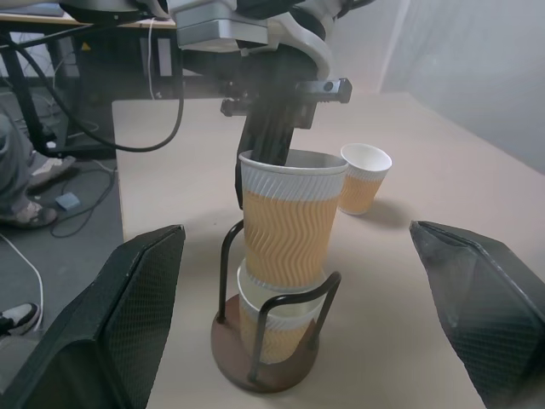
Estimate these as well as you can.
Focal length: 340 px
Work out how far the spot at pixel column 360, row 192 is from the camera's viewpoint.
45.2 cm

Looking at this photo, is the spot at pixel column 425, row 245 farther from the camera than the spot at pixel column 337, row 164? Reply YES or NO.
NO

Quick one: depth of the spot at pixel column 169, row 257?
8.8 cm

If I'm looking through this camera, how far away is the spot at pixel column 270, row 294?
23.1 cm

Tell me how far it is between the spot at pixel column 169, row 257 and the spot at pixel column 425, row 245.
7.0 cm

